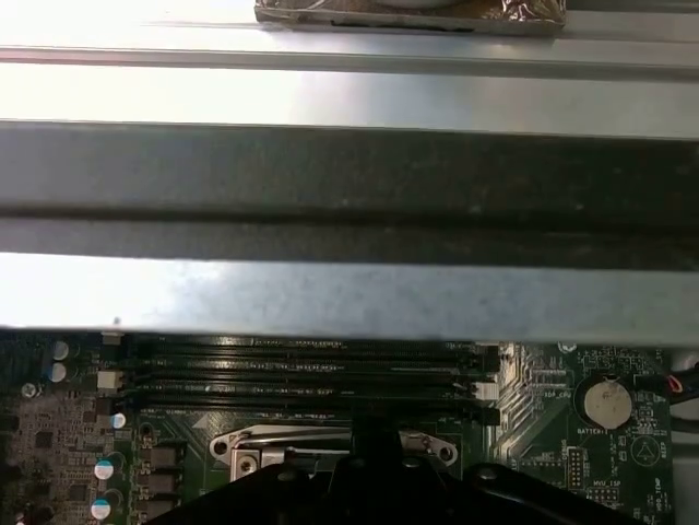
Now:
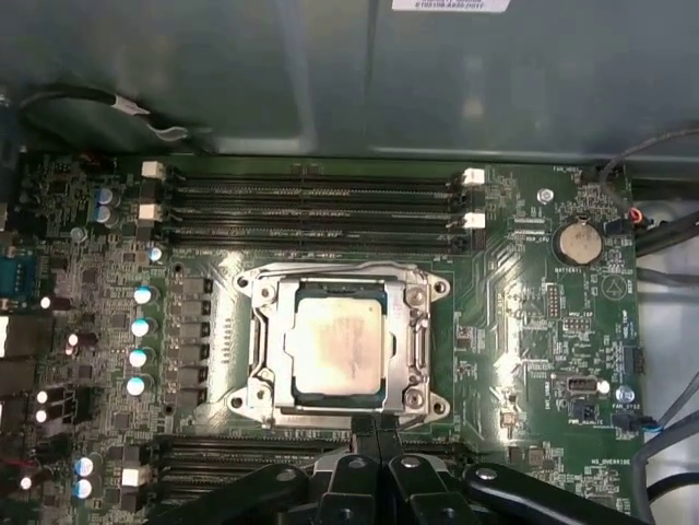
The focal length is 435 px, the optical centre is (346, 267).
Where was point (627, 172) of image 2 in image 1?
hidden
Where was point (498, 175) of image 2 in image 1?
hidden
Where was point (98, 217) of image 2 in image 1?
[53, 376]
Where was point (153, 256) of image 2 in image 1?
[116, 424]
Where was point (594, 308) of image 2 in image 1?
[622, 477]
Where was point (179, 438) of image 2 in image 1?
out of view
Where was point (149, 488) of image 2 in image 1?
out of view
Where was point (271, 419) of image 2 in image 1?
out of view
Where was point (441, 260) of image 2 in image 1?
[448, 421]
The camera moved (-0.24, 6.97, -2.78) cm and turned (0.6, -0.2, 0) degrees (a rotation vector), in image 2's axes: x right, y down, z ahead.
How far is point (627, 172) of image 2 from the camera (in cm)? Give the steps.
Match in image 1: hidden, so can't triangulate
Depth ≈ 21.3 cm
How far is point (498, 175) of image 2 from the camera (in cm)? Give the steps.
Match in image 1: hidden, so can't triangulate
Depth ≈ 21.4 cm
